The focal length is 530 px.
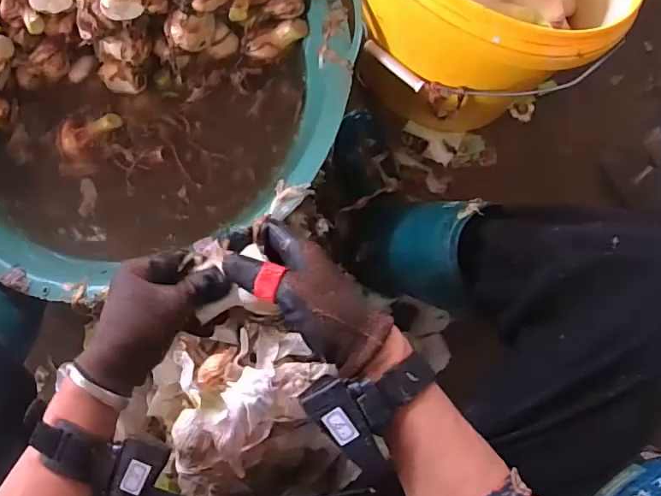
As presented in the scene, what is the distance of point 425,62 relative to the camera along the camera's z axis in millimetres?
542

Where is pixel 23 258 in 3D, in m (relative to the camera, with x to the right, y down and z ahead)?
(-0.352, 0.007, 0.537)

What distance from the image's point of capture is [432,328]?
0.690 m

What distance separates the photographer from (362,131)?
665 mm

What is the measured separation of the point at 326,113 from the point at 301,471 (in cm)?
39.9

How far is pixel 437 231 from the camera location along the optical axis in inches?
19.67

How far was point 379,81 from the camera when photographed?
72.5 centimetres

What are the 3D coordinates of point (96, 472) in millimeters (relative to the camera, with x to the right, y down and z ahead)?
(-159, 158, 319)

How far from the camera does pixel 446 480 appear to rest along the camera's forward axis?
338mm

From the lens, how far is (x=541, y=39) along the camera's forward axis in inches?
15.83

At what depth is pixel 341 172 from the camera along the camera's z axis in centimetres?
68.5

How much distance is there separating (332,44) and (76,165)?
34.8cm

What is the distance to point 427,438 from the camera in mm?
347

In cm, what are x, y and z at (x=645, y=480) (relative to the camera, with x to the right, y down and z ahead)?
(39.8, 25.6, 51.0)
